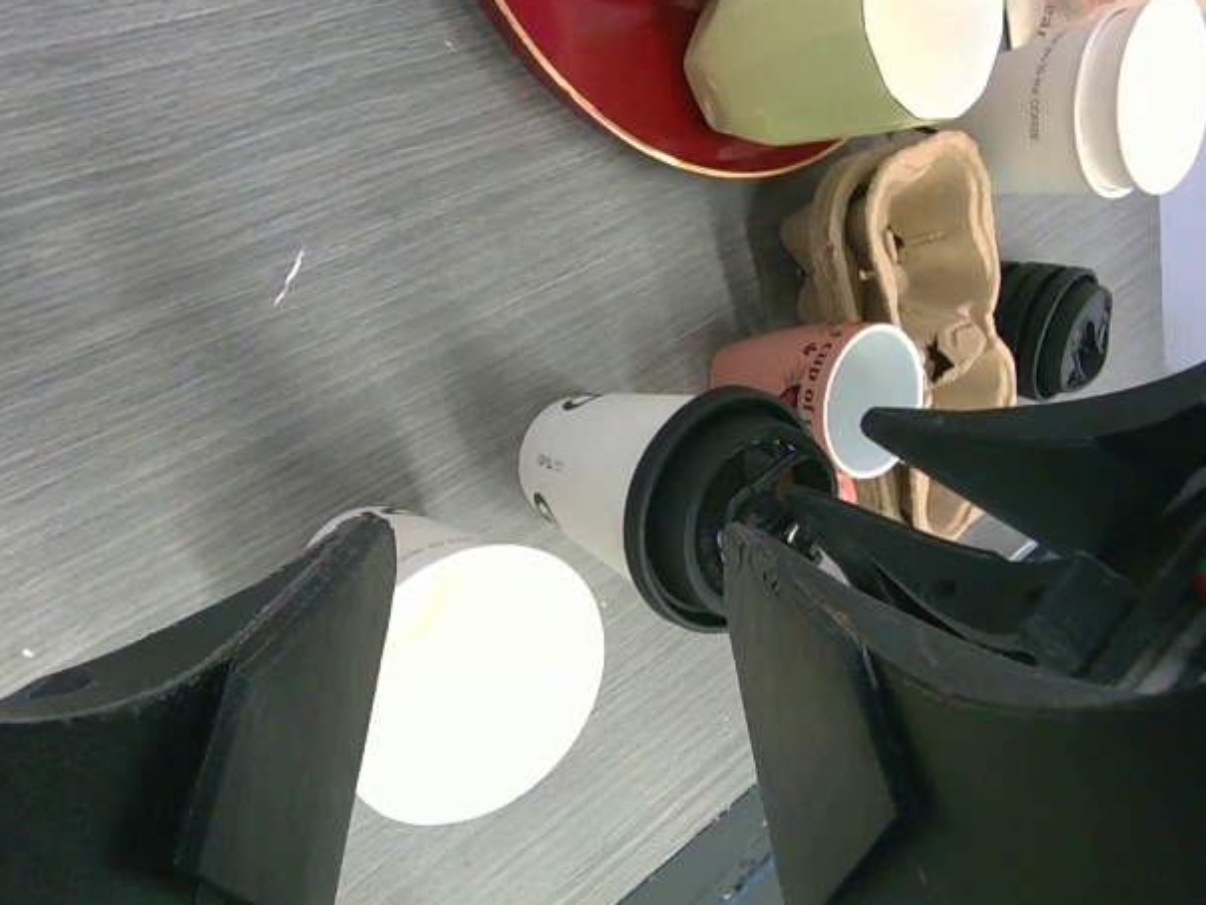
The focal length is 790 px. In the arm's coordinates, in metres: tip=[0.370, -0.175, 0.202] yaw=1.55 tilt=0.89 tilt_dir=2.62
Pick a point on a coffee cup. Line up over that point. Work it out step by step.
Coffee cup: at (489, 674)
Going straight down, the gripper lands at: (318, 433)
Gap right in the picture ≈ 0.024 m
Gap up in the picture ≈ -0.066 m
Picture right, in the arm's axes = (cos(yaw), sin(yaw)) = (cos(1.55), sin(1.55)) = (0.021, 1.000)
Picture up, in the arm's axes = (-sin(yaw), cos(yaw)) = (-1.000, 0.021)
Move = gap right · picture right + gap up · picture up = 0.024 · (0.021, 1.000) + (-0.066) · (-1.000, 0.021) = (0.067, 0.023) m
Target = tip + move = (0.370, -0.175) + (0.067, 0.023) = (0.437, -0.152) m
Distance to move = √(0.067² + 0.023²) = 0.071 m
Lined up before the move (within 0.02 m)? 0.071 ≥ 0.02, so no
